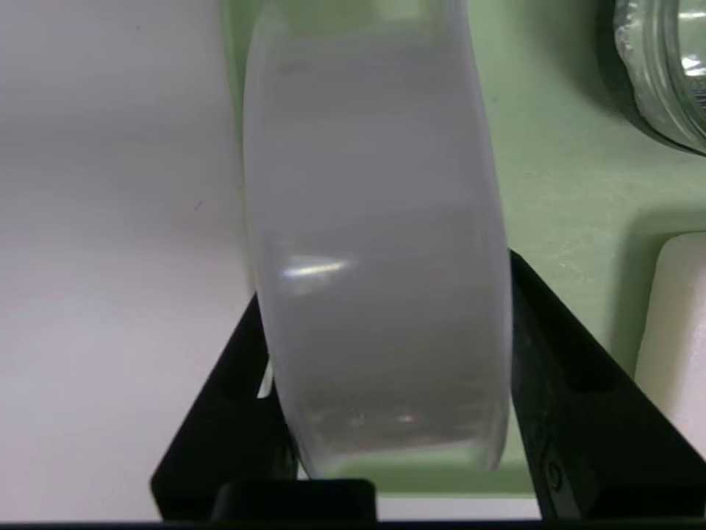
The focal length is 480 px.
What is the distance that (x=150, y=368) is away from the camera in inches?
7.78

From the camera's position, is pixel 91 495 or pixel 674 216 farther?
pixel 91 495

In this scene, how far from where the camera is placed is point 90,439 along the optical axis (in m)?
0.212

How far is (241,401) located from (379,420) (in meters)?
0.026

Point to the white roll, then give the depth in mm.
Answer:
(377, 243), 78 mm

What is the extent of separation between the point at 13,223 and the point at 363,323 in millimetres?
168

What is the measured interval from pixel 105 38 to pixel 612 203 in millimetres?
180

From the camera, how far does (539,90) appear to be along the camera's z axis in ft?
0.496

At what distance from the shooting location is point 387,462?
0.200 meters

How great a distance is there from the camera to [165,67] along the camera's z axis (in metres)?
0.159

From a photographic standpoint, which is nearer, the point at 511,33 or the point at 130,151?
the point at 511,33

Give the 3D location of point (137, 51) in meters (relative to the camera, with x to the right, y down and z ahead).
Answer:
(-0.072, -0.071, 0.158)

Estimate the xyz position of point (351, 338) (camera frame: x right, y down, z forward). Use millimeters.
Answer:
(0, 13, 81)

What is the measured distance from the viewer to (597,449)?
0.075 m

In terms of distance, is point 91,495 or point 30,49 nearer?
point 30,49

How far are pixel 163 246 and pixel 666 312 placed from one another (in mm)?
178

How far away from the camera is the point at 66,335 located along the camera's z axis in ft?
0.641

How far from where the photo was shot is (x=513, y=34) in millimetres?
147
